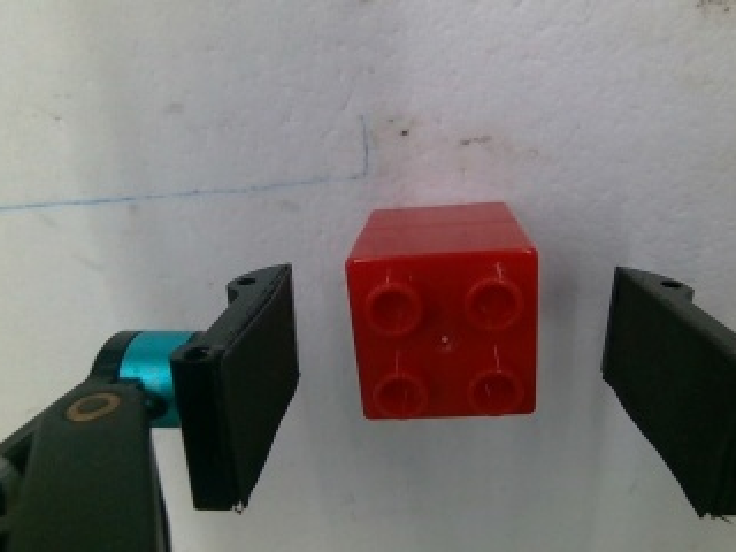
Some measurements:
> is the spot at pixel column 527, row 373 more distant from the lens than the spot at pixel column 373, row 33
A) Yes
B) No
B
> What is the depth value of the spot at pixel column 569, row 166?
A) 0.110 m
B) 0.190 m
A
> What's the distance to the spot at pixel column 624, row 431 from the camera position?
A) 0.020 m
B) 0.038 m
C) 0.070 m
D) 0.130 m
D
